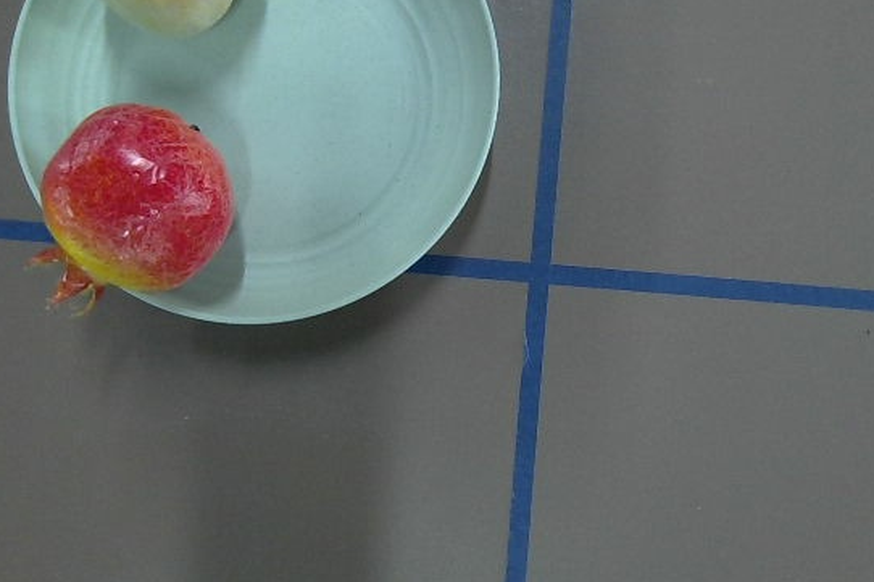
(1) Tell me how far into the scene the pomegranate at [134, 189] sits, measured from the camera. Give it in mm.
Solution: 298 millimeters
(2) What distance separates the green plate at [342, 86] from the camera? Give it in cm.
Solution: 38 centimeters
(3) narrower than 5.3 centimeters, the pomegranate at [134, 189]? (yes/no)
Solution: no
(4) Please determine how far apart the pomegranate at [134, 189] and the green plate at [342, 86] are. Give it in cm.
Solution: 12 centimeters
